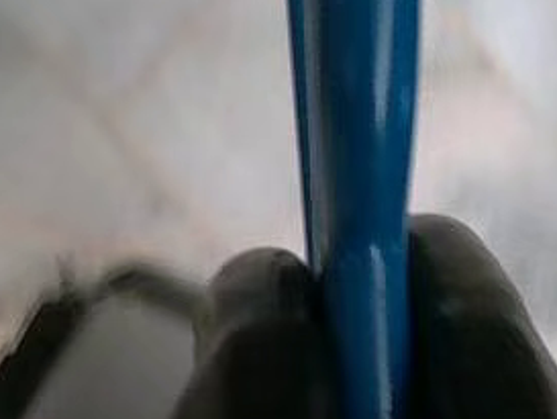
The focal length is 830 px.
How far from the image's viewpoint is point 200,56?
60.5 centimetres

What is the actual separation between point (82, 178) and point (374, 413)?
0.545 metres

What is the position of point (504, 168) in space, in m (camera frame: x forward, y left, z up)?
(0.644, -0.173, 0.030)

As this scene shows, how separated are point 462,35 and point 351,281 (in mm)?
599

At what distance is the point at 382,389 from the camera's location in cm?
6.9

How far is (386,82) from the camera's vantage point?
0.230 ft

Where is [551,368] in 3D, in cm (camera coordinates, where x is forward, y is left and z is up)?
(7.1, -2.3, -1.4)

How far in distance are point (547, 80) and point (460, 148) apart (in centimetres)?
8.7

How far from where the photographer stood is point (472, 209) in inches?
25.12

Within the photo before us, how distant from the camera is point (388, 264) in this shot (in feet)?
0.231

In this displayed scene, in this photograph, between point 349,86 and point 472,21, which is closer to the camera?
point 349,86

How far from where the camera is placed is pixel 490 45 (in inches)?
25.32

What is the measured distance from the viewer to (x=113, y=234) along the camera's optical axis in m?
0.592

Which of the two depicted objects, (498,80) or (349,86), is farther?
(498,80)

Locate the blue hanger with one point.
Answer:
(343, 54)

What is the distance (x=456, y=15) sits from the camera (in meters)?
0.639
